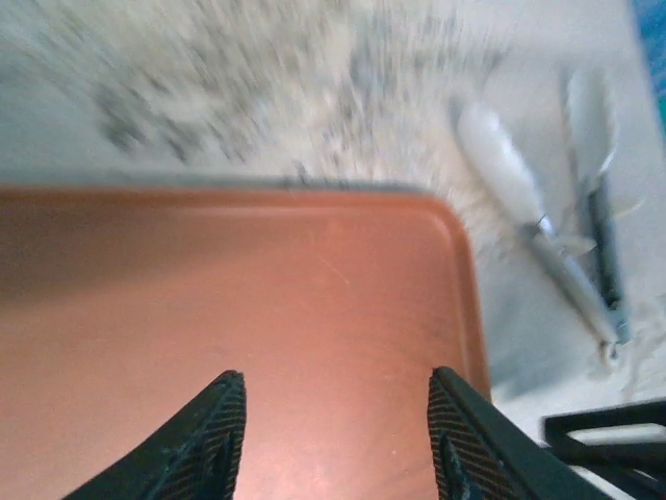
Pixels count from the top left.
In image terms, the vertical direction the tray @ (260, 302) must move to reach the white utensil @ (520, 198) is up.
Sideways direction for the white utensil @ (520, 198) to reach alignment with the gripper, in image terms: left.
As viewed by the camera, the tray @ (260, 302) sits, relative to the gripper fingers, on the left.
